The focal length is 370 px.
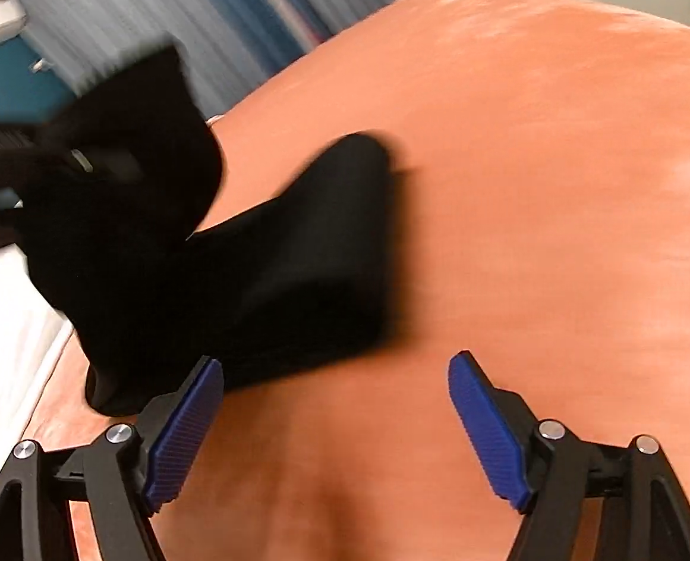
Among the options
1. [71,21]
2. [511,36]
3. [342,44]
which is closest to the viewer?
[511,36]

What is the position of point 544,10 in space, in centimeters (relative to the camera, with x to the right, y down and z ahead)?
(23.9, -31.2, 29.6)

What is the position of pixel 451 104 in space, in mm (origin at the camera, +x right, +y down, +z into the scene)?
(85, -137, 257)

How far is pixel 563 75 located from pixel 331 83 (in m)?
0.47

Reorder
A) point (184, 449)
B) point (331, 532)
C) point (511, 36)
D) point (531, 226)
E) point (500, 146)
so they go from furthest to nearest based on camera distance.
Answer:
point (511, 36) > point (500, 146) > point (531, 226) > point (331, 532) > point (184, 449)

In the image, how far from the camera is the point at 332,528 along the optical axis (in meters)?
0.10

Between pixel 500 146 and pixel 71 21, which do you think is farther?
pixel 71 21

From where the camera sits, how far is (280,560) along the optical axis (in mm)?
102

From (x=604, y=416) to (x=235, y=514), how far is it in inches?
5.49

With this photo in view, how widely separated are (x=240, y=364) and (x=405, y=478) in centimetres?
10.0

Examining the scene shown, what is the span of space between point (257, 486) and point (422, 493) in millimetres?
71

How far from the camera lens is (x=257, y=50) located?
168.5cm

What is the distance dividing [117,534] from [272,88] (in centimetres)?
124.0

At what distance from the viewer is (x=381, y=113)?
327 mm

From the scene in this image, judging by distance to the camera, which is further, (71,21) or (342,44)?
(71,21)

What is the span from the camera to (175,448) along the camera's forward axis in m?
0.08

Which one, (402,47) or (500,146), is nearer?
(500,146)

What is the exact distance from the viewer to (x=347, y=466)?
118mm

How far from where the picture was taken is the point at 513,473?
0.06 metres

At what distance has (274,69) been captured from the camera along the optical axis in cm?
176.6

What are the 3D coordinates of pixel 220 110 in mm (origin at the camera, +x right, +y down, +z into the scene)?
(-748, -1009, 1946)

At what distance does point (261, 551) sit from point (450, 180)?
0.20 meters

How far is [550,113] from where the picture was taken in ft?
0.58
